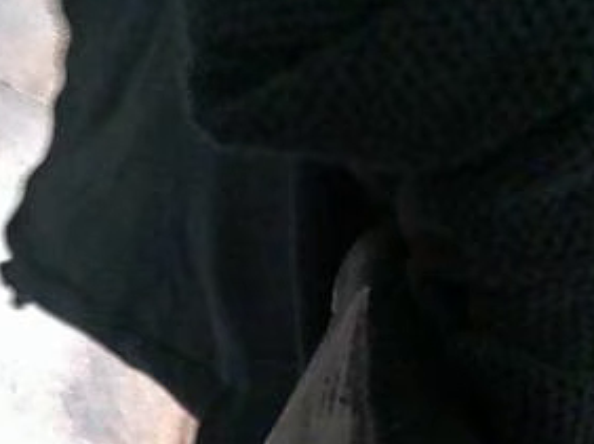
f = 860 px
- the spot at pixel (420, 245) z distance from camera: 0.063 m
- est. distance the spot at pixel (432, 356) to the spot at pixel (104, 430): 0.761 m
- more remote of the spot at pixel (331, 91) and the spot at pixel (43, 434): The spot at pixel (43, 434)
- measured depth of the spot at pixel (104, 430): 0.777 m
